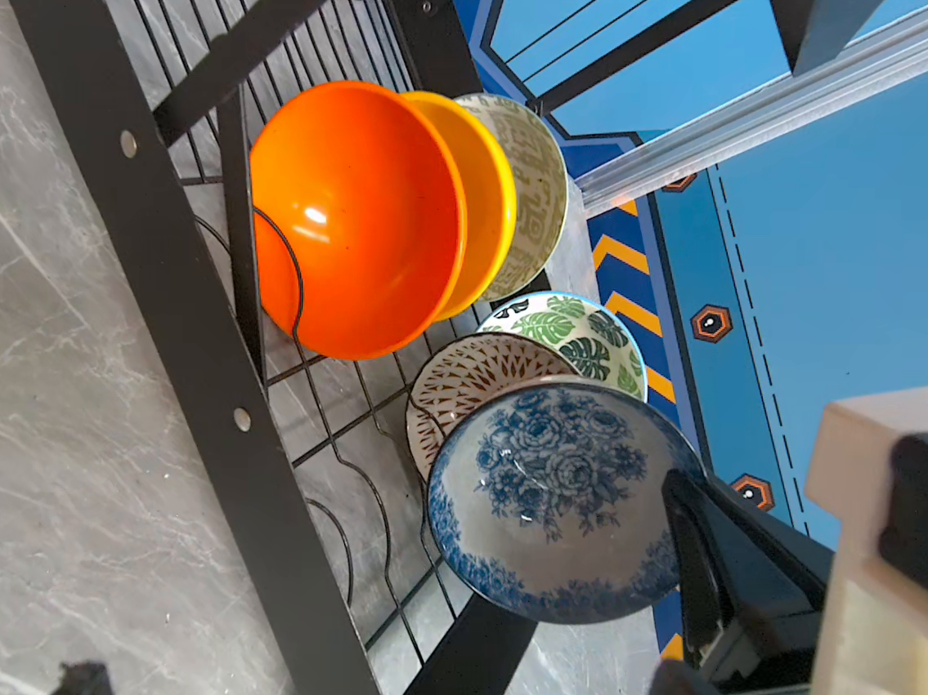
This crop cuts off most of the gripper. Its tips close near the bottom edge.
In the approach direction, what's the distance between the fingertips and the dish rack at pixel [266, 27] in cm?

11.1 centimetres

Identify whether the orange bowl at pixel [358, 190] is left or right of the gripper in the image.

left

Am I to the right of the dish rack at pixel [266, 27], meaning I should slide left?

yes

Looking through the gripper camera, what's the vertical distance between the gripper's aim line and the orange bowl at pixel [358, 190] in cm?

up by 4.6 centimetres

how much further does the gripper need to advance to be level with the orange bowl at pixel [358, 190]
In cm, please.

21.2 centimetres

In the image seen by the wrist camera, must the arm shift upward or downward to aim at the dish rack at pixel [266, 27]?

up

